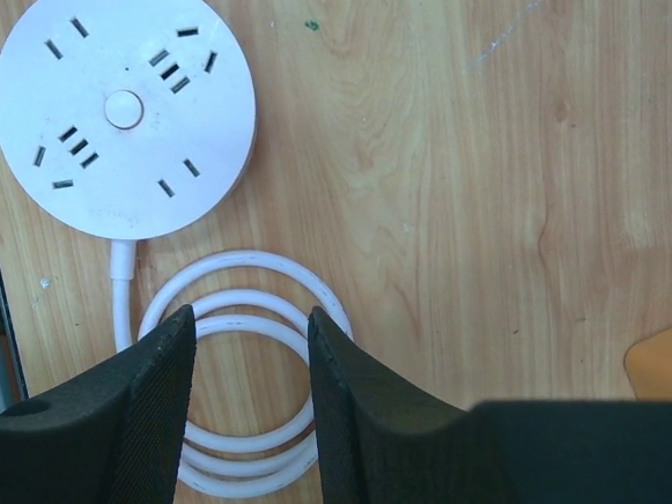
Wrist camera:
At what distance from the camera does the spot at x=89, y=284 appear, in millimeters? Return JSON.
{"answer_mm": 215}
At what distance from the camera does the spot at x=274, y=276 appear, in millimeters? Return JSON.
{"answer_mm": 227}
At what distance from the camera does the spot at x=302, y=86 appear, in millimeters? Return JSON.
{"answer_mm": 216}
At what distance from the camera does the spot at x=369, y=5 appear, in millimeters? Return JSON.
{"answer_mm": 216}
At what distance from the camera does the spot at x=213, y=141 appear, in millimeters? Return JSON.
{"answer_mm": 186}
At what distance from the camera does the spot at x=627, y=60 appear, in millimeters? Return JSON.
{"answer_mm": 236}
